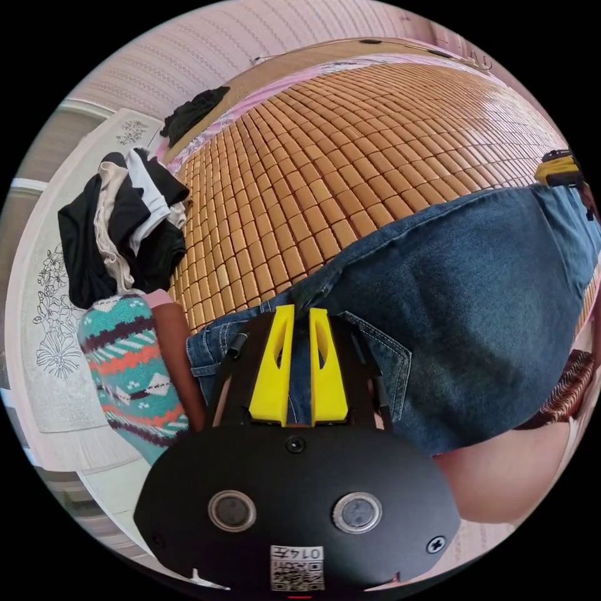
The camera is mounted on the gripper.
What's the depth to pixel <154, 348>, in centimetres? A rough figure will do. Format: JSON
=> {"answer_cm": 20}
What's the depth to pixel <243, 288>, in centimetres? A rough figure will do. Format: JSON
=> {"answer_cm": 25}
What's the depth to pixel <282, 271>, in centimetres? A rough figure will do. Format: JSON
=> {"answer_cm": 23}
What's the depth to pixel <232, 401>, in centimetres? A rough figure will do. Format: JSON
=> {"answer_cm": 6}
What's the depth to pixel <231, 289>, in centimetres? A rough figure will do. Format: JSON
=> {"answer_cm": 26}
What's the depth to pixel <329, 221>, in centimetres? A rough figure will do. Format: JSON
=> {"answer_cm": 21}
